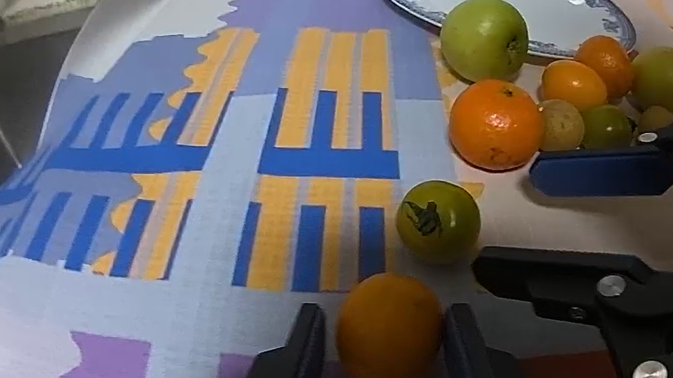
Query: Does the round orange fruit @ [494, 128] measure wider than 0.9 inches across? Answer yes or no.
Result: yes
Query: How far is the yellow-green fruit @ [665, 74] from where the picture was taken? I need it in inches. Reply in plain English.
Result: Judging by eye, the yellow-green fruit @ [665, 74] is 8.0 inches from the camera.
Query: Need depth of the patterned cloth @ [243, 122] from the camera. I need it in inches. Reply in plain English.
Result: The camera is separated from the patterned cloth @ [243, 122] by 7.9 inches.
